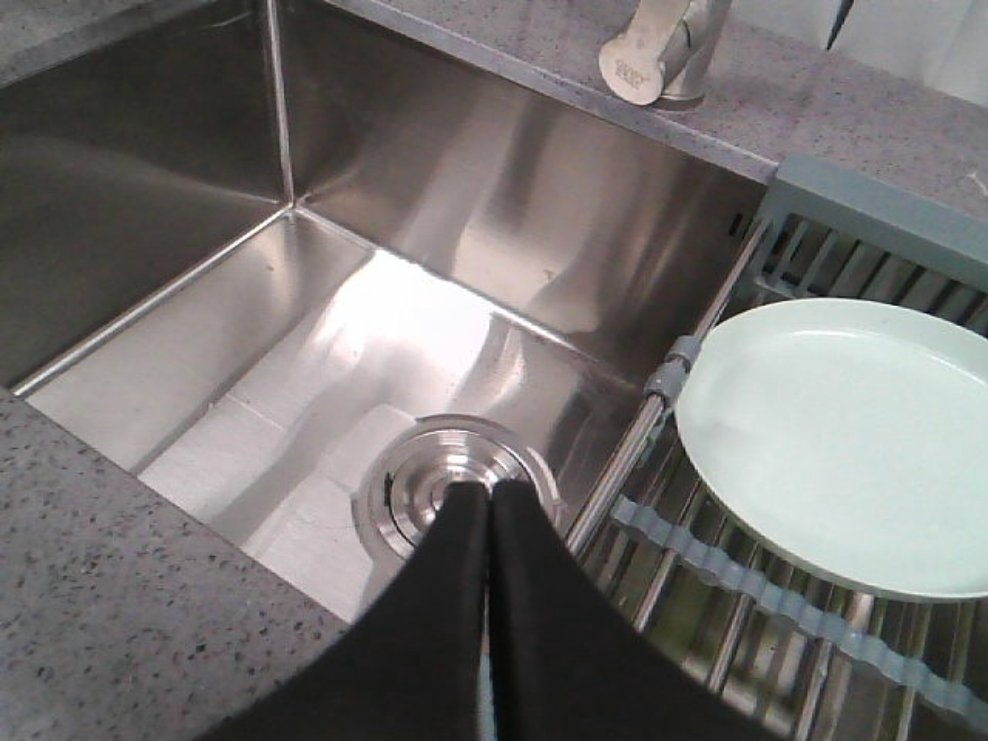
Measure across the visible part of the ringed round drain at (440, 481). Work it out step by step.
Physical span ~ 12.4 cm
Opposite edges: (363, 499), (540, 459)
Span in the image = sqrt((540 - 363)**2 + (499 - 459)**2) = 181 px
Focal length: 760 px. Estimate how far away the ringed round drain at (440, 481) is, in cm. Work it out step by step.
Depth = focal length * physical span / span in the image = 760 * 12.4 / 181 = 52.1 cm
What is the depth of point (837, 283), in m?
0.44
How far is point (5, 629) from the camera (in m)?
0.21
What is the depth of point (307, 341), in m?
0.58
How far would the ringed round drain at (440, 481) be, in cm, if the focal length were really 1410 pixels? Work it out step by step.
Depth = focal length * physical span / span in the image = 1410 * 12.4 / 181 = 96.6 cm
